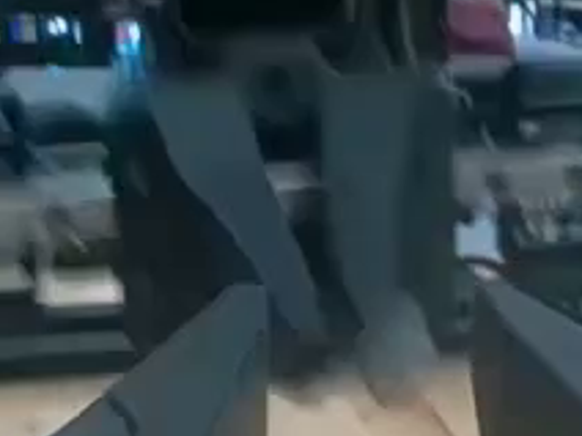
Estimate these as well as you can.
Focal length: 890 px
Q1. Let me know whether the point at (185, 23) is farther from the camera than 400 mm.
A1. No.

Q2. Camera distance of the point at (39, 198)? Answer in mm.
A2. About 205 mm.

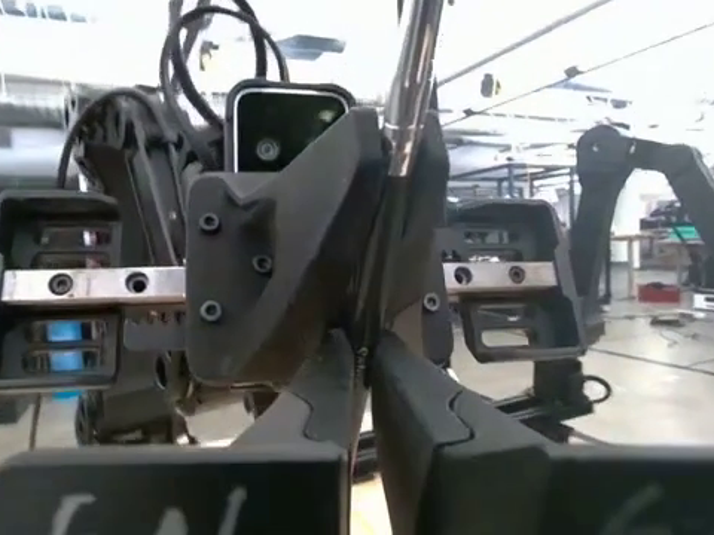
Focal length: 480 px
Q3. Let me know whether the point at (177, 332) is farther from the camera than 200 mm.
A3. No.

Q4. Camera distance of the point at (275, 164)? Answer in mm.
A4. About 180 mm.

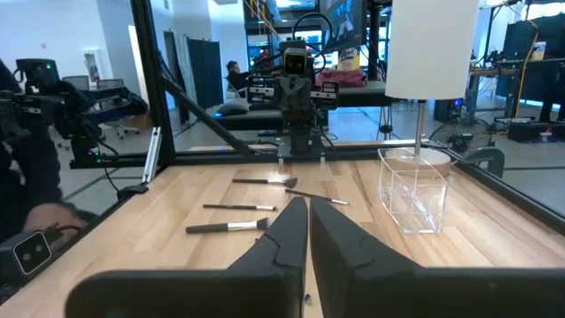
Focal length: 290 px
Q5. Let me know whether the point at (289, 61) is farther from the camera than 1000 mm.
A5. No.

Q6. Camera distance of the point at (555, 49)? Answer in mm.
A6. About 3363 mm.

